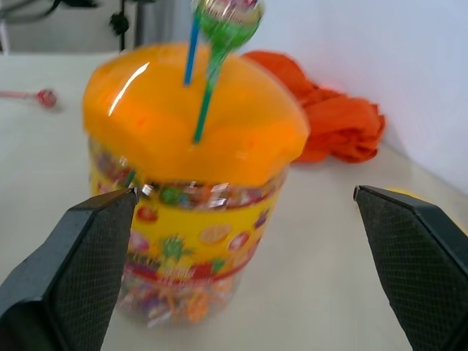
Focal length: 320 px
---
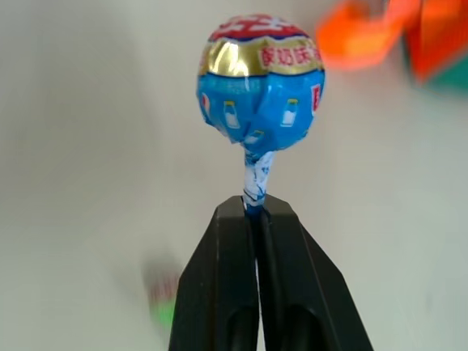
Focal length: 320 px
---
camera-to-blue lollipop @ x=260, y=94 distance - 6.8 cm
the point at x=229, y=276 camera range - 6.3 cm
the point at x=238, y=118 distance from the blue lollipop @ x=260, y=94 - 0.7 cm
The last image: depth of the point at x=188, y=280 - 6.5 cm
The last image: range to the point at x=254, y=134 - 7.1 cm
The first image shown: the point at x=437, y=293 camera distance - 6.5 cm
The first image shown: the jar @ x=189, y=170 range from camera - 15.5 cm
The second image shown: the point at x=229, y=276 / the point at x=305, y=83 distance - 4.4 cm
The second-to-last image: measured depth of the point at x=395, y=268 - 8.0 cm
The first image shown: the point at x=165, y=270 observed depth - 20.4 cm
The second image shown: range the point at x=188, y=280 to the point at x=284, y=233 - 2.4 cm
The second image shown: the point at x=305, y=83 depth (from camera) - 7.1 cm
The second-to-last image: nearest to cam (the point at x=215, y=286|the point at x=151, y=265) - The point at x=151, y=265
